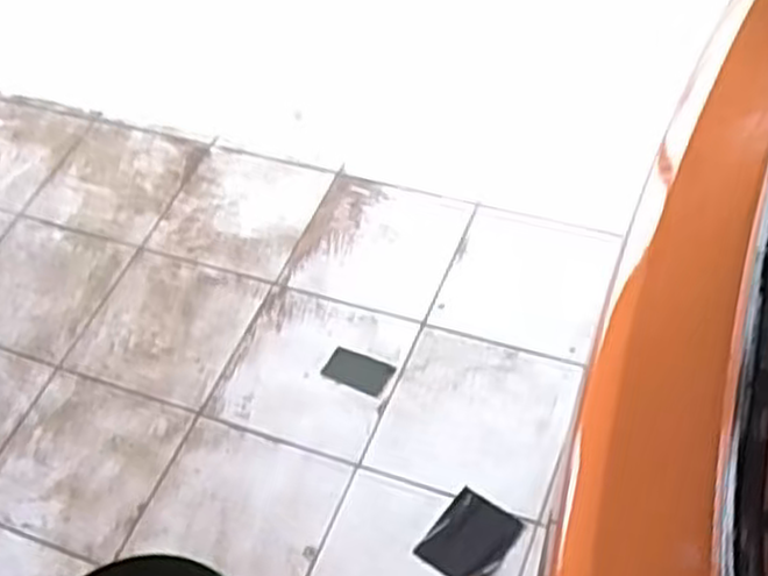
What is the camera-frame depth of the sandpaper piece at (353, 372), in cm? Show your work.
Edges: (328, 359), (388, 383)
Real span parallel to the image plane ≈ 11.4 cm
Apparent span = √((388 - 328)² + (383 - 359)²) = 65 px
Focal length ≈ 890 px
Distance from the camera = focal length × real span / apparent span = 890 × 11.4 / 65 = 156.1 cm
